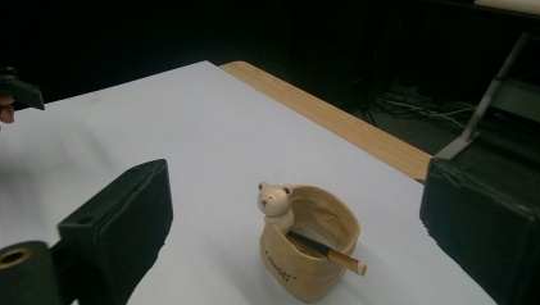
Which of the spot at column 349, row 223 and the spot at column 275, row 168 is at the front, depth-wise?
spot at column 349, row 223
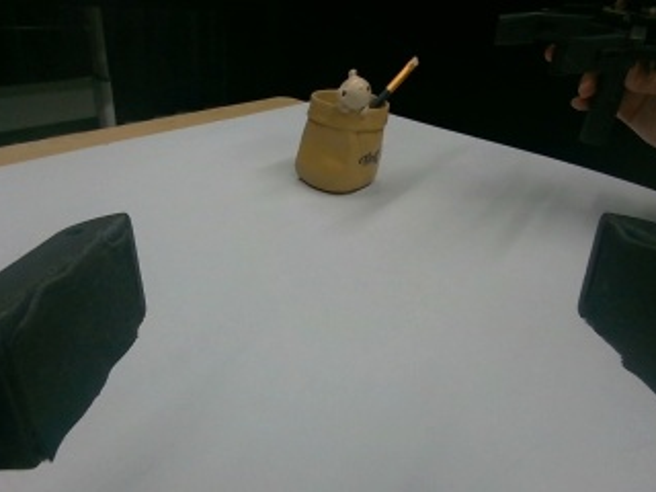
Which of the spot at column 269, row 64 and the spot at column 220, row 74 is at the front, depth-wise?
spot at column 269, row 64
